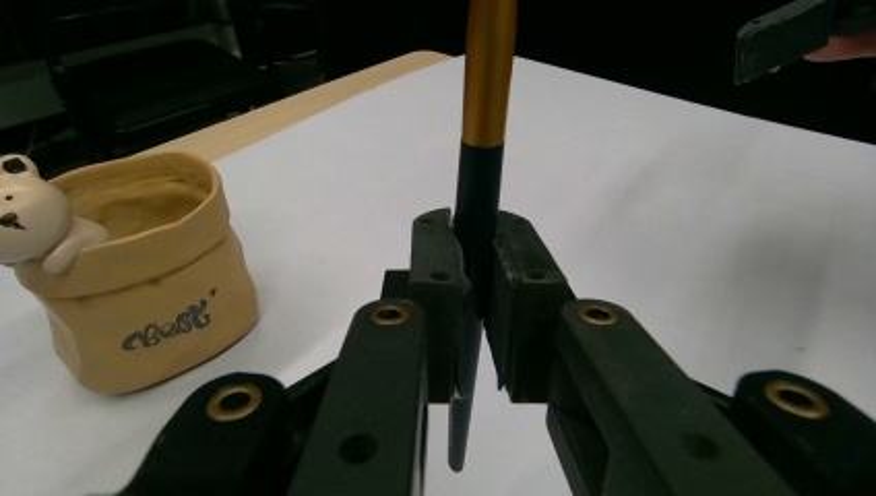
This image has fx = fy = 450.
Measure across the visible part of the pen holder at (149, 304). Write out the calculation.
Physical size ≈ 9.6 cm
Opposite edges: (98, 165), (166, 377)
Apparent size = √((166 - 98)² + (377 - 165)²) = 223 px
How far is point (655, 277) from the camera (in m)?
0.26
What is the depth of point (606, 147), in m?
0.37
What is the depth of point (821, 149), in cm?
38.0
